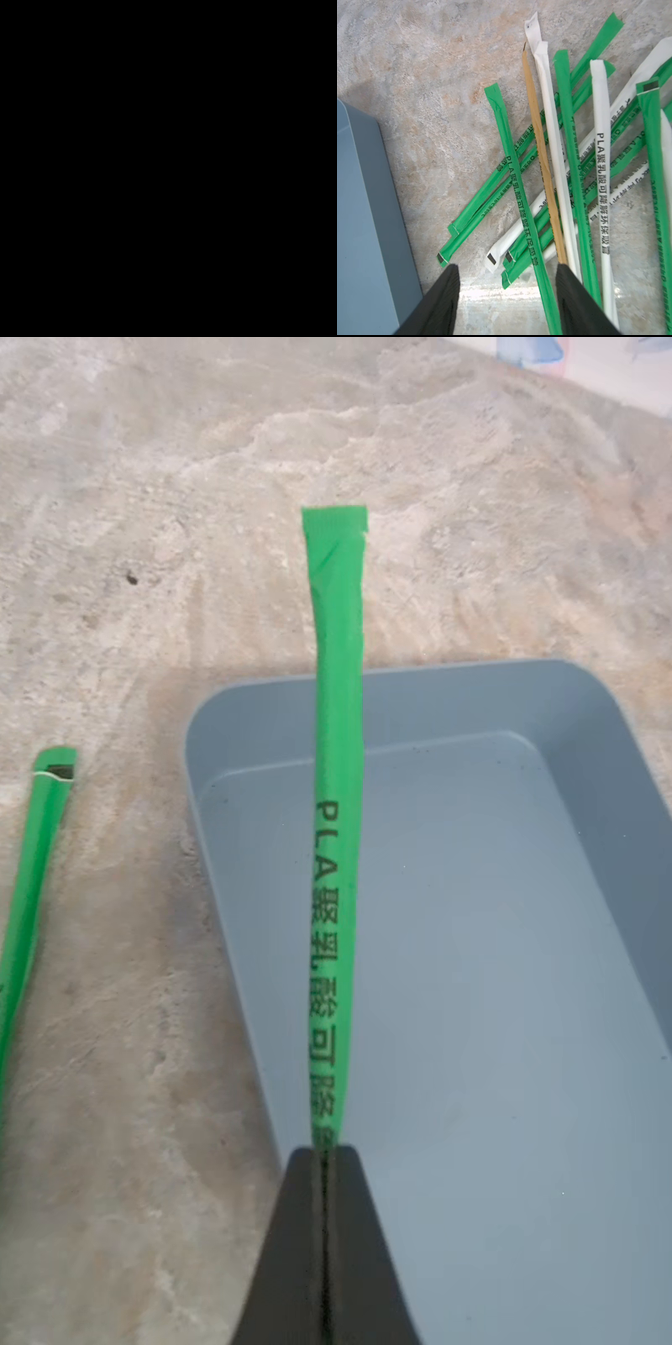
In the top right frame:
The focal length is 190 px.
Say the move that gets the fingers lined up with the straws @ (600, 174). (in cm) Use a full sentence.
The in-plane displacement between the gripper axis and the straws @ (600, 174) amounts to 6.9 centimetres right and 1.6 centimetres up.
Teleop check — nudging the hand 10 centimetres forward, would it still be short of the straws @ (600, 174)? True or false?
false
